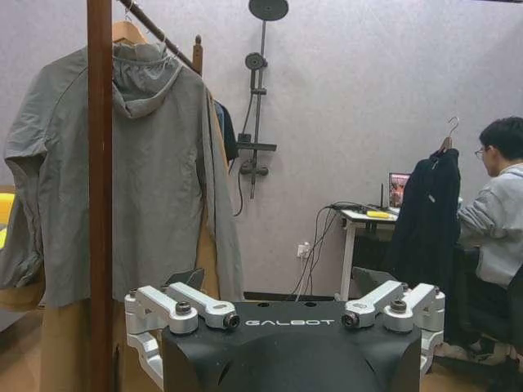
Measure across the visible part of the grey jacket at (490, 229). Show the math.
Actual size ≈ 41.3 cm
Opposite edges: (490, 180), (490, 282)
Apparent size = 282 − 180 = 102 px
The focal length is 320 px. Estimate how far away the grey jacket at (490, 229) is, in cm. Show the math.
Distance from the camera = focal length × actual size ÷ apparent size = 320 × 41.3 ÷ 102 = 129.6 cm
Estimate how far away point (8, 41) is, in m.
2.146
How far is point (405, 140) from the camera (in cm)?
223.1
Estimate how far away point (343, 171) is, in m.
2.250
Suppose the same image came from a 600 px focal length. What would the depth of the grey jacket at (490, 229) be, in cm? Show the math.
Distance from the camera = focal length × actual size ÷ apparent size = 600 × 41.3 ÷ 102 = 242.9 cm
